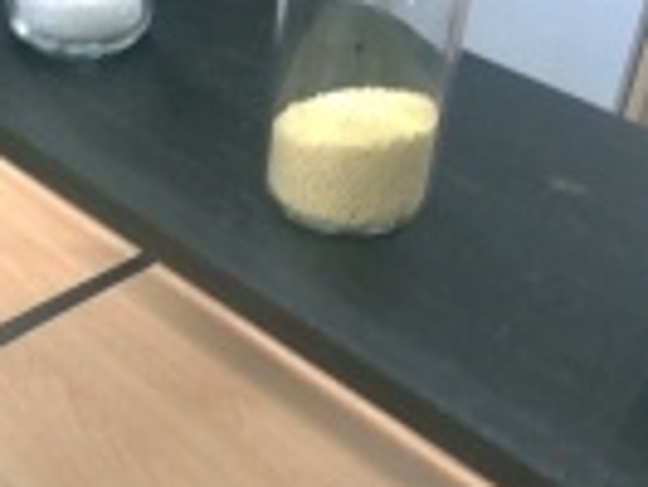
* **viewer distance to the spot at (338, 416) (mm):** 663
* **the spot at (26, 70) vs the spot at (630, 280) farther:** spot at (26, 70)
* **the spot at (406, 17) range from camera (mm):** 315
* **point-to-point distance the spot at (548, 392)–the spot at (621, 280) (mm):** 67
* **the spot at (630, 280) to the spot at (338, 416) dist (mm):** 335
